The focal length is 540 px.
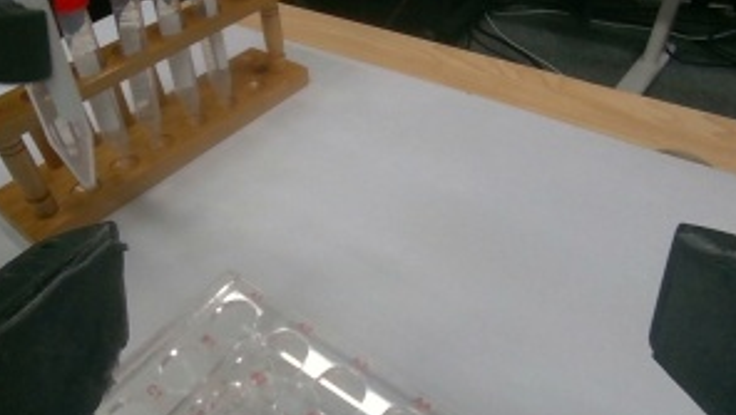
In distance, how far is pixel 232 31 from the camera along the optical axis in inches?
20.80

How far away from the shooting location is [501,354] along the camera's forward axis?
26.0cm

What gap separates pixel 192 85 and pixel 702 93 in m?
1.567

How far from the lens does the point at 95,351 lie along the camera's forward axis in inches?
2.97

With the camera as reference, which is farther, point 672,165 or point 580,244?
point 672,165

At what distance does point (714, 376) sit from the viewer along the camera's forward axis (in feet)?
0.262

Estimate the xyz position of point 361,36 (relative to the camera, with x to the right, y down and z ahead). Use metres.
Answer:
(-0.007, -0.173, 0.549)

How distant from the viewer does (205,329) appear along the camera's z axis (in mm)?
189

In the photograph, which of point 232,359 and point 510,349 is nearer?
point 232,359

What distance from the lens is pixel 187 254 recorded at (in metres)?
0.311

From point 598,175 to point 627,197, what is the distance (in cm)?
2.4

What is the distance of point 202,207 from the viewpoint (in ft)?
1.115

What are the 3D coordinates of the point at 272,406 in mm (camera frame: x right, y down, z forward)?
(-30, 63, 169)

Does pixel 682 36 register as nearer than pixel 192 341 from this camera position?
No

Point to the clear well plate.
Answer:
(304, 413)

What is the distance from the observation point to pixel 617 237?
1.025 feet

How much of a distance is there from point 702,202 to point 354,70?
27.0 cm

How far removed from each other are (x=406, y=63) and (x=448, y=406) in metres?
0.346
